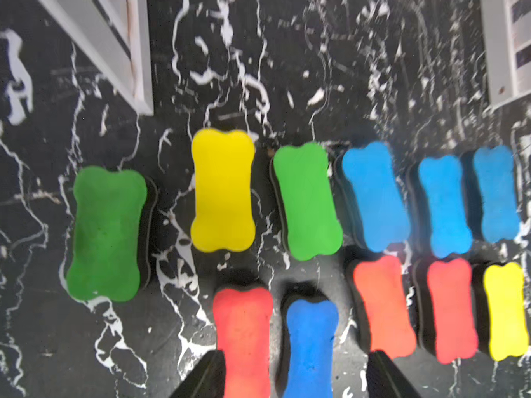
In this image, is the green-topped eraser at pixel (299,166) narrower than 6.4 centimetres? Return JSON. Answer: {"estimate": true}
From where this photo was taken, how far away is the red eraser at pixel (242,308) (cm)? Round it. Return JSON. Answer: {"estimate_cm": 16}
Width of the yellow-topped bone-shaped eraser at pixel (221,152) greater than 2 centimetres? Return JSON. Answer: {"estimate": true}
